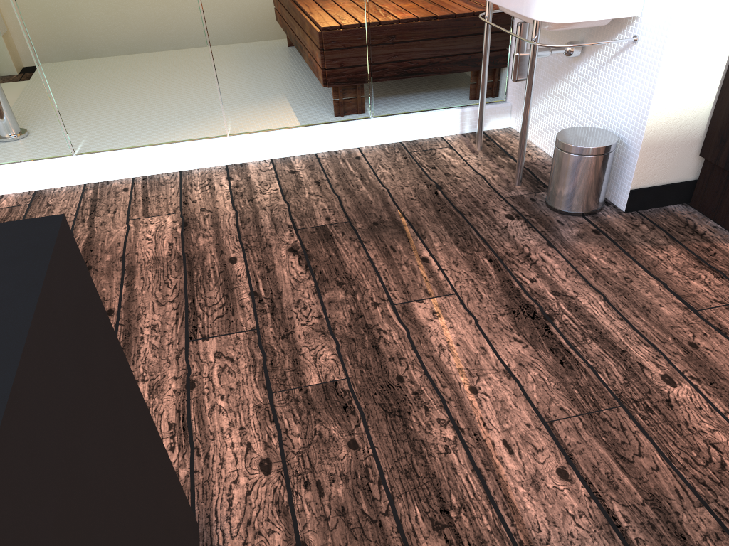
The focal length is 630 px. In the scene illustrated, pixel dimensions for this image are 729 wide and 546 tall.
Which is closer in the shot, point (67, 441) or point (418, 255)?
point (67, 441)

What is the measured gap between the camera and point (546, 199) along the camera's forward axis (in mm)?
2494

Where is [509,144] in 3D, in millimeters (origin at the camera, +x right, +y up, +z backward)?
(695, 737, -3026)

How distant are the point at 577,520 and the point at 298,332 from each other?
929mm

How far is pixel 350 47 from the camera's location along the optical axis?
282cm

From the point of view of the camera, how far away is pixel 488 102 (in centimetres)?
314

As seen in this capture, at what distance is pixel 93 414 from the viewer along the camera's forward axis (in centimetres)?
78

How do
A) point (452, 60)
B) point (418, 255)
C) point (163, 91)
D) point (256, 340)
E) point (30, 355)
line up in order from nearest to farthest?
point (30, 355)
point (256, 340)
point (418, 255)
point (163, 91)
point (452, 60)

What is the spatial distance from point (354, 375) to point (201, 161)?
1654 millimetres

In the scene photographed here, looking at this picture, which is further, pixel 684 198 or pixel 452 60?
pixel 452 60

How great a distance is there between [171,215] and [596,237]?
65.1 inches

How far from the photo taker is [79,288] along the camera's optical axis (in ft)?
2.73

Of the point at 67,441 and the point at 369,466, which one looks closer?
the point at 67,441

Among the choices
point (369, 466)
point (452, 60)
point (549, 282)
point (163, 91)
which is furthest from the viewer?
point (452, 60)

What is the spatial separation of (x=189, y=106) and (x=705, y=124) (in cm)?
208

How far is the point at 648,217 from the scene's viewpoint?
2.37 meters

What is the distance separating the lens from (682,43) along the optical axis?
2.04m

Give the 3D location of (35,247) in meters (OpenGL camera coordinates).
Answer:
(-0.40, 0.06, -0.76)

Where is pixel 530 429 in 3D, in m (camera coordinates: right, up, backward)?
(0.40, -0.32, -1.54)

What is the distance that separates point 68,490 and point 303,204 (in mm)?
2038

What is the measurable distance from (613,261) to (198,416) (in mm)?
1428

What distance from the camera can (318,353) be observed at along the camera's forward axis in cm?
181

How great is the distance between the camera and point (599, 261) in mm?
2131
